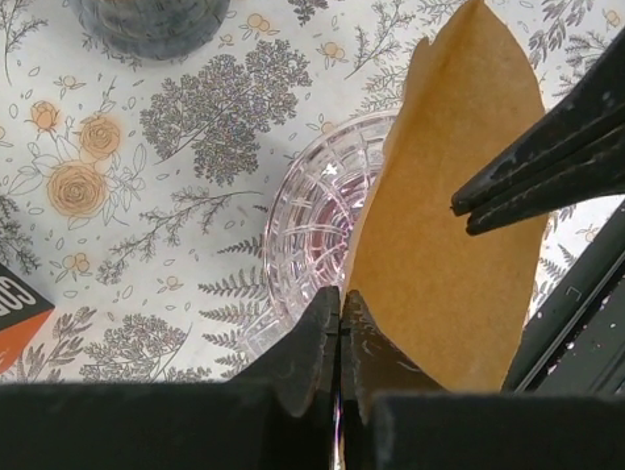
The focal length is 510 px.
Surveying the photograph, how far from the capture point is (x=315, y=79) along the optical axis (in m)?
0.392

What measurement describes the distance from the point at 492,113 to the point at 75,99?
12.60 inches

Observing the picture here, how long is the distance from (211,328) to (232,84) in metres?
0.182

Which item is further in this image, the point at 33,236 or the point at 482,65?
the point at 33,236

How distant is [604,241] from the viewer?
0.428m

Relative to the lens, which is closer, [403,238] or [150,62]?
[403,238]

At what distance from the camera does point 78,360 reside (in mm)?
378

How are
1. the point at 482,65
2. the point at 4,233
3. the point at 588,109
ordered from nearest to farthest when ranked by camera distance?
the point at 588,109 < the point at 482,65 < the point at 4,233

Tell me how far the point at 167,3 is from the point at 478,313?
0.883ft

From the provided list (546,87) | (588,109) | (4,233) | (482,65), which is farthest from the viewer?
(546,87)

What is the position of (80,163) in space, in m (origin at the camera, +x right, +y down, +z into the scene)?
(-0.164, -0.051, 0.374)

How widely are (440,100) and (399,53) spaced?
0.277 metres

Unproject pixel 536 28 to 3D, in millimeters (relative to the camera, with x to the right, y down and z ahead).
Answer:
(186, -172, 413)

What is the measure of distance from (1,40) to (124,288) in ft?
0.628

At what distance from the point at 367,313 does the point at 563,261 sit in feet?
1.196

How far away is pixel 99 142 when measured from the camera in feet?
1.230

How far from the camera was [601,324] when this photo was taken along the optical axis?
16.84 inches

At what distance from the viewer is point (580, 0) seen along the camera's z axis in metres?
0.417

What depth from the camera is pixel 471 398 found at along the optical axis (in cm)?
3.3

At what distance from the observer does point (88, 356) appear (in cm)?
37.8

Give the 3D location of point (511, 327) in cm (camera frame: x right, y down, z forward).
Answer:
(6.4, 2.9, 16.0)

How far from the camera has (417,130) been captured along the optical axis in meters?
0.145
